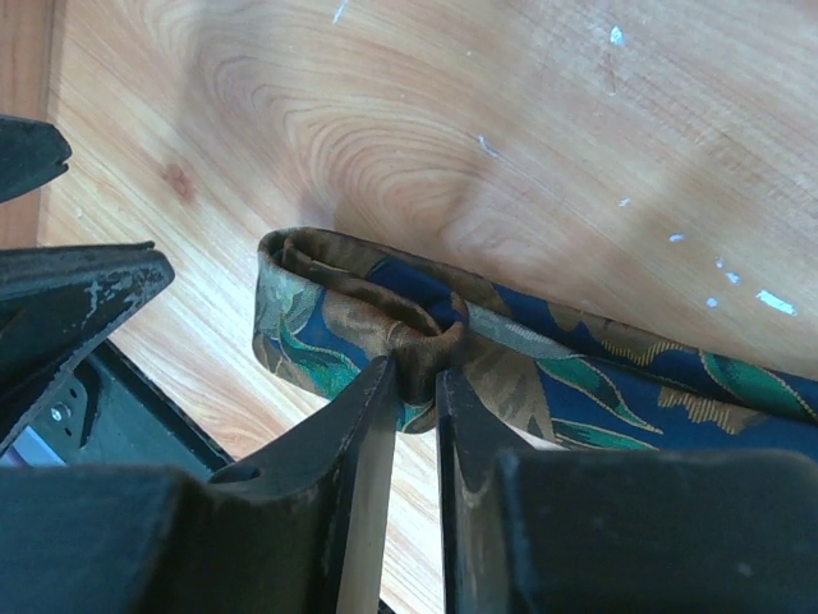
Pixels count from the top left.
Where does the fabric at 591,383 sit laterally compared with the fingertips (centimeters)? 4.5 centimeters to the right
